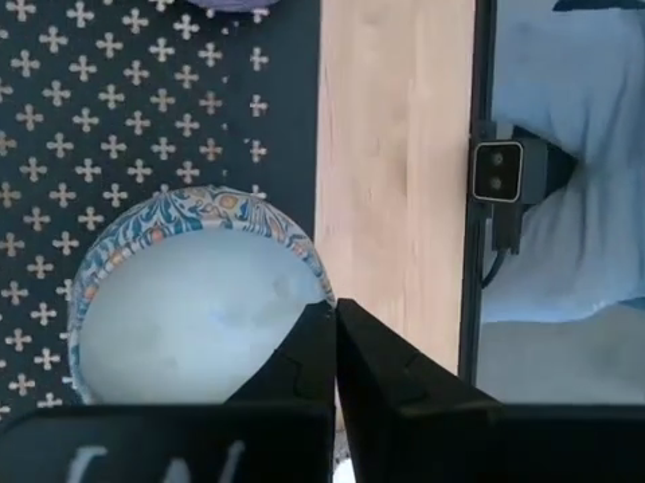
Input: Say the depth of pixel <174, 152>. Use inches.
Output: 10.3 inches.
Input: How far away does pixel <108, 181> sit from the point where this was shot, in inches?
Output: 9.9 inches.
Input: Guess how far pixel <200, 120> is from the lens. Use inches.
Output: 10.4 inches.
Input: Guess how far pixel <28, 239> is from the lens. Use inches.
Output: 9.5 inches.
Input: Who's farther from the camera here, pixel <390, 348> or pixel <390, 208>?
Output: Pixel <390, 208>.
